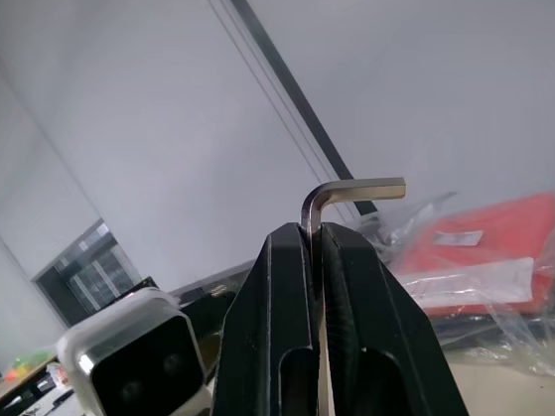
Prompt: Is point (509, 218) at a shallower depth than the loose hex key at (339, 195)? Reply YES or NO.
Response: NO

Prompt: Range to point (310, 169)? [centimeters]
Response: 113.9 centimeters

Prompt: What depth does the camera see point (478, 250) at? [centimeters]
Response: 43.5 centimeters

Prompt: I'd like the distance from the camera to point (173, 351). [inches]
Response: 5.7 inches

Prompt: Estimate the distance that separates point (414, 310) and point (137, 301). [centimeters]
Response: 12.0 centimeters

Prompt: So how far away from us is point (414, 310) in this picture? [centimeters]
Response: 6.7 centimeters

